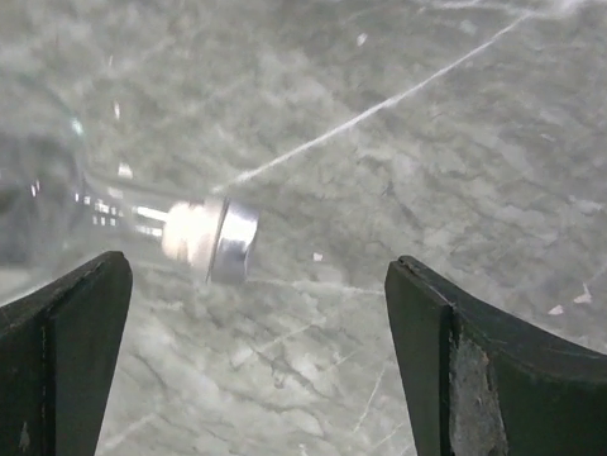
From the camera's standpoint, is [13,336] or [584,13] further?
[584,13]

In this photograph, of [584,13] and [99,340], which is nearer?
[99,340]

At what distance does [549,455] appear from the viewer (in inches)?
2.47

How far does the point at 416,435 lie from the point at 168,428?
160mm

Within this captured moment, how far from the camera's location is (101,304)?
124 mm

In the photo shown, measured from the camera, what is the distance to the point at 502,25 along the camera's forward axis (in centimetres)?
27.4

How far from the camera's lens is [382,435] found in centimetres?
25.9

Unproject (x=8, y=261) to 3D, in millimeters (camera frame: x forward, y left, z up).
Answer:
(245, 135, -15)

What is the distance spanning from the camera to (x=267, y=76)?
10.27 inches

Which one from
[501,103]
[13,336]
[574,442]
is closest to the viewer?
[574,442]

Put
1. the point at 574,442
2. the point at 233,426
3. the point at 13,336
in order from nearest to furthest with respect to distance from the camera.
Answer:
the point at 574,442 < the point at 13,336 < the point at 233,426

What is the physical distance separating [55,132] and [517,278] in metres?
0.23

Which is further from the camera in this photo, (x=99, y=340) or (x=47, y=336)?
(x=99, y=340)

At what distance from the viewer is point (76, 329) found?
0.11 meters

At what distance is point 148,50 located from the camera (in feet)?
0.84

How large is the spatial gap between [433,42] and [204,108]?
11.8 cm

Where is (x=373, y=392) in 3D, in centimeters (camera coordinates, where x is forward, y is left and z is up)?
(25.9, -3.2, -7.5)

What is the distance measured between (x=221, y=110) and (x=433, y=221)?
0.11m

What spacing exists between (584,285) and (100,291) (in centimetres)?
23.5

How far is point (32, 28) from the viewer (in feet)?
0.82

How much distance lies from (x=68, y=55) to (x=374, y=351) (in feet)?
0.66

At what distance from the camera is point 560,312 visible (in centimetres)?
27.0

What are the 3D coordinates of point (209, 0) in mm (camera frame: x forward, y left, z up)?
(260, 46, 111)
